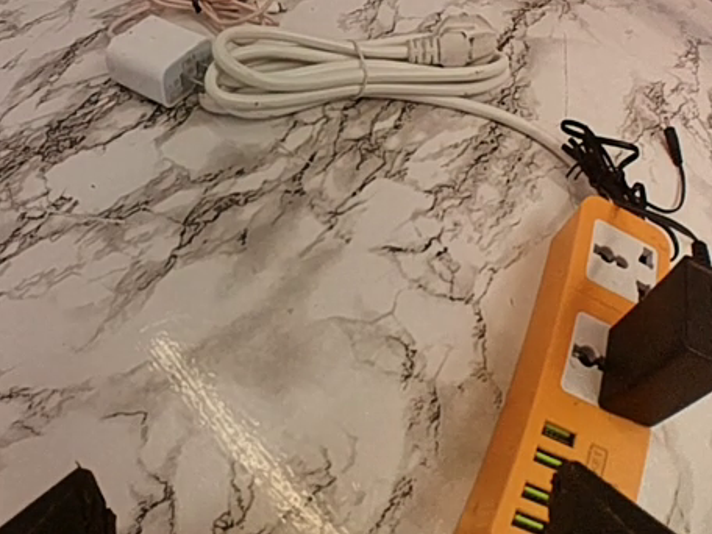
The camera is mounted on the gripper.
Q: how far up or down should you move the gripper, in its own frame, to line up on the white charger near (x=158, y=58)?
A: up by 6.2 centimetres
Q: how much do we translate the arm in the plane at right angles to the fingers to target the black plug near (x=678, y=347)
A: right by 9.9 centimetres / up by 0.6 centimetres
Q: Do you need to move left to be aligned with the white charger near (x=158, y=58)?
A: yes
